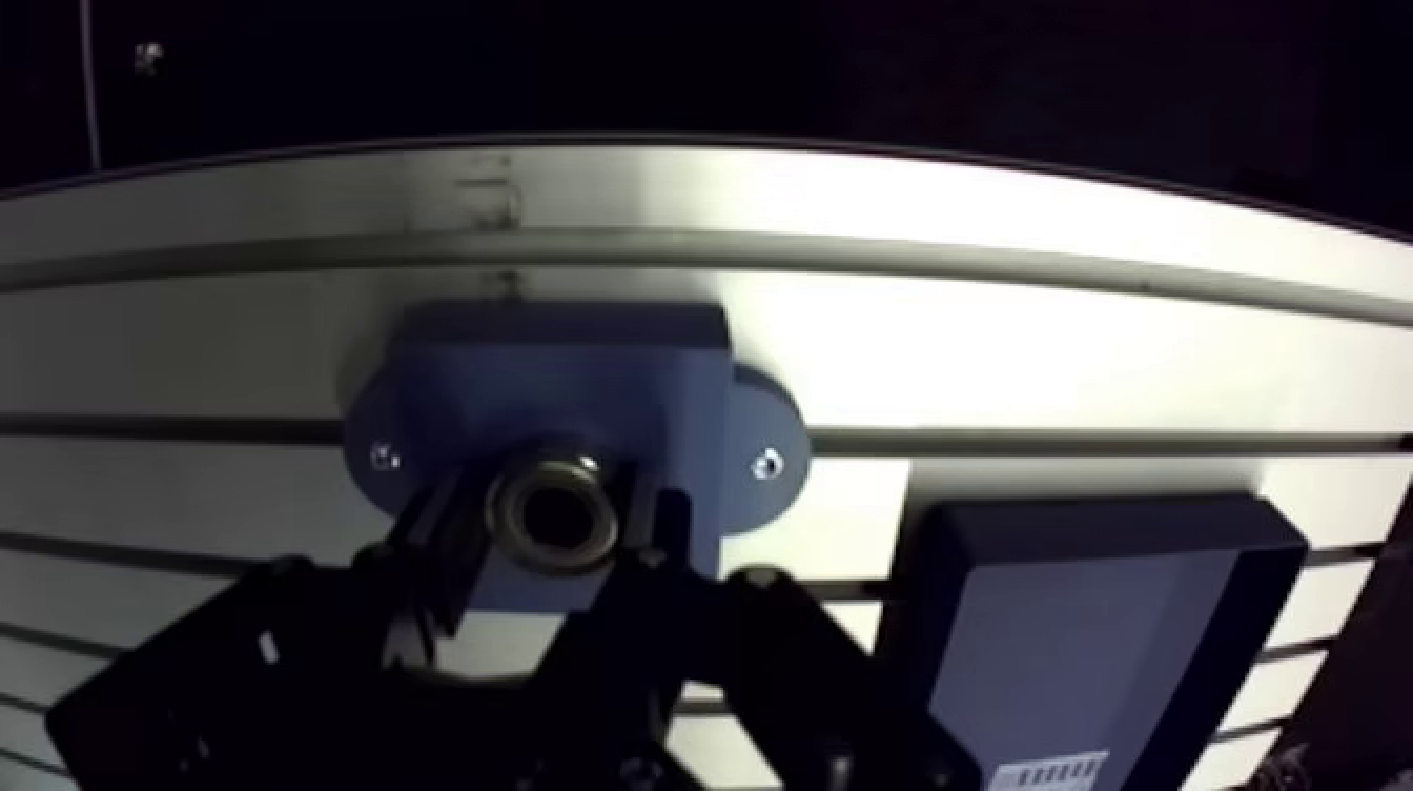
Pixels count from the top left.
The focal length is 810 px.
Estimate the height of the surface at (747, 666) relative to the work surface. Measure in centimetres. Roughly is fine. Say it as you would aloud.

Nine centimetres

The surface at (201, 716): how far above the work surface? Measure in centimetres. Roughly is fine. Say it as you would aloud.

Eleven centimetres

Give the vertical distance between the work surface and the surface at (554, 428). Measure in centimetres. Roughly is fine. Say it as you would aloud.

Two centimetres

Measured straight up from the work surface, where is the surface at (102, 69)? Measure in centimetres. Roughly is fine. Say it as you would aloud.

Zero centimetres

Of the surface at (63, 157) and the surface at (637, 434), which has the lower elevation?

The surface at (63, 157)

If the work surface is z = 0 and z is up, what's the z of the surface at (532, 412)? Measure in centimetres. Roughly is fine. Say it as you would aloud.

Two centimetres

